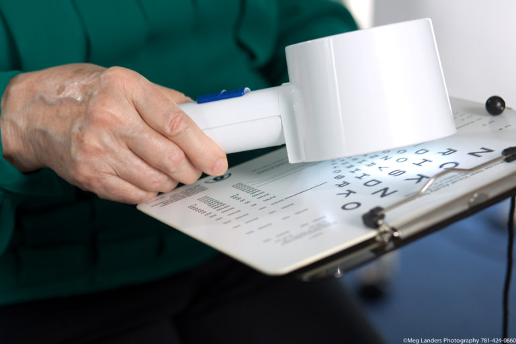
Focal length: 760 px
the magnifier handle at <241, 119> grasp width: 4.2 cm
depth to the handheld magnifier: 53.2 cm
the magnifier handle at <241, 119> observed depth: 58.3 cm
